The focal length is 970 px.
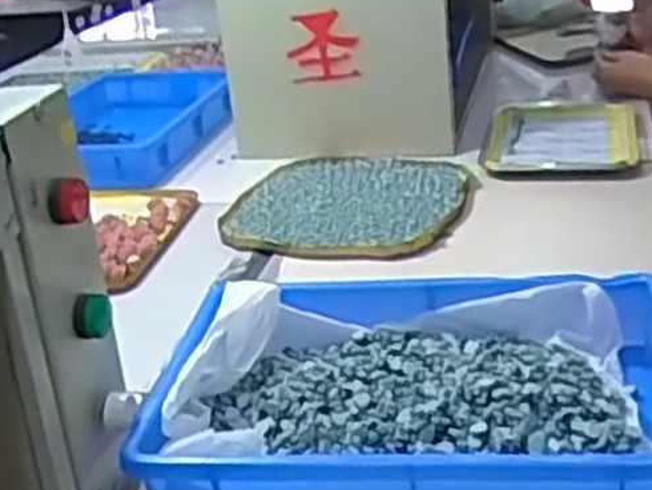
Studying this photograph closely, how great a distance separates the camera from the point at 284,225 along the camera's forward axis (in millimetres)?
1080

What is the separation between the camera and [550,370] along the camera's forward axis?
2.350 ft

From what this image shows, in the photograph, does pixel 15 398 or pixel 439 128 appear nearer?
pixel 15 398

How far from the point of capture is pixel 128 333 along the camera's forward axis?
3.062ft

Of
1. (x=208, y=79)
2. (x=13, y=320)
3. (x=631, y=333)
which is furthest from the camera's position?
(x=208, y=79)

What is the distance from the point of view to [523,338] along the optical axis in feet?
2.495

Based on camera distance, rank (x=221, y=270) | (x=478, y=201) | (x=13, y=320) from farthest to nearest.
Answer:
(x=478, y=201)
(x=221, y=270)
(x=13, y=320)

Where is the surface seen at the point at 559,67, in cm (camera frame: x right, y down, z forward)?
(40.1, -30.5, 164.7)

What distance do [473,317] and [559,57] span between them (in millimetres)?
1025

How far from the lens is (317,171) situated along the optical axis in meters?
1.233

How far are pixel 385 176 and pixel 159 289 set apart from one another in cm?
34.3

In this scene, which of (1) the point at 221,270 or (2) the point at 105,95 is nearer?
(1) the point at 221,270

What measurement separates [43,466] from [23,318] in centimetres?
9.7

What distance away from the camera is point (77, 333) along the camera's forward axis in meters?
0.617

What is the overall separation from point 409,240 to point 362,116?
325mm

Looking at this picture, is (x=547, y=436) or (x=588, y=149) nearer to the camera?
(x=547, y=436)

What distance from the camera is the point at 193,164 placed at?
4.469 ft

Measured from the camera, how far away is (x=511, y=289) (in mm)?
777

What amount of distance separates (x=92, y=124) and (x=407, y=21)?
2.075 ft

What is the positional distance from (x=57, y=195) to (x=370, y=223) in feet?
1.705

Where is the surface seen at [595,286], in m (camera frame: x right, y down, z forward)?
(0.211, 0.033, 0.756)

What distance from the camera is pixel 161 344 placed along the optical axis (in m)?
0.934

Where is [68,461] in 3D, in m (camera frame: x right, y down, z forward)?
(-0.158, 0.132, 0.605)
